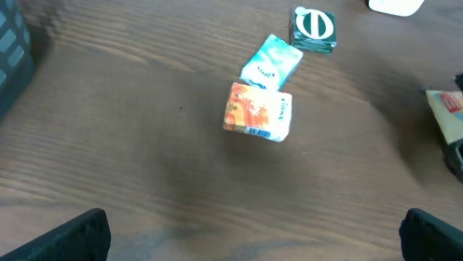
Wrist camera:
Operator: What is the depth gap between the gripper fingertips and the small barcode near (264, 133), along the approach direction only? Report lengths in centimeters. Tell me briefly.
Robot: Roughly 23.4 cm ahead of the tips.
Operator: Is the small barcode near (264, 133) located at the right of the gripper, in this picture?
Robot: yes
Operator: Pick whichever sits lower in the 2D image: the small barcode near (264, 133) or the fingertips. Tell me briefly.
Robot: The fingertips are lower in the 2D image.
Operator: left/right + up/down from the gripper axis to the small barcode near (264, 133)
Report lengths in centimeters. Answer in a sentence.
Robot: Move 1.3 cm right and 9.5 cm down.
